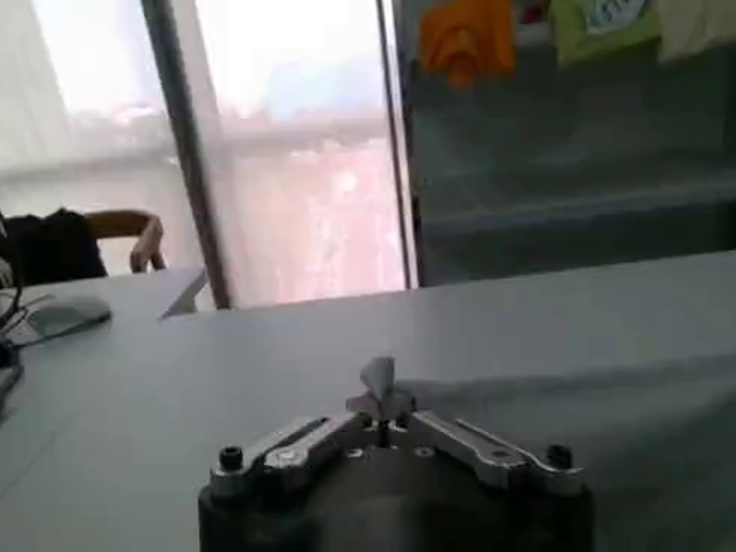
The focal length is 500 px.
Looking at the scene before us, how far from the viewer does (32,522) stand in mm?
312

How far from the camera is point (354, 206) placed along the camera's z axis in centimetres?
168.8

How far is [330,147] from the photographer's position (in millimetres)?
1625

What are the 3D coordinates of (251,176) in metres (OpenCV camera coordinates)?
(-0.400, -0.339, 1.675)

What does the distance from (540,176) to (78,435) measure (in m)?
1.22

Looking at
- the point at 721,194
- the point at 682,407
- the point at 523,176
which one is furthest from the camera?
the point at 523,176

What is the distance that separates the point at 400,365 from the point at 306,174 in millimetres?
1311

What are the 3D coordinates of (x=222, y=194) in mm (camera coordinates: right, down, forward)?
(-506, -283, 1699)

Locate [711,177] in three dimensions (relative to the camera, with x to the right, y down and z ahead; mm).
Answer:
(768, -220, 1132)

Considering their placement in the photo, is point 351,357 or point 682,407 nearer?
point 682,407

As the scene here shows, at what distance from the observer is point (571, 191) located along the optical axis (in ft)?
3.80

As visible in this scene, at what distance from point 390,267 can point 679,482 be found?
1477mm

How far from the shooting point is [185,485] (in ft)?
1.08

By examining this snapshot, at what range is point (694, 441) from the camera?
1.025ft

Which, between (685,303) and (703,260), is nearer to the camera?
(685,303)

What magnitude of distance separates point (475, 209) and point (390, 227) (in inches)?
23.29

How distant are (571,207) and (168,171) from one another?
1303 mm

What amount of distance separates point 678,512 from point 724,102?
1493mm

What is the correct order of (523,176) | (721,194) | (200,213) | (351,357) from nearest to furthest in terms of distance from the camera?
(351,357), (721,194), (523,176), (200,213)

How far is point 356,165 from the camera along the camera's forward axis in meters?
1.64

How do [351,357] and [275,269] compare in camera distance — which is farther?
[275,269]

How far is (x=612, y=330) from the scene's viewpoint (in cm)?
45.0

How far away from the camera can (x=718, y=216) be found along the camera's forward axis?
1.46 meters
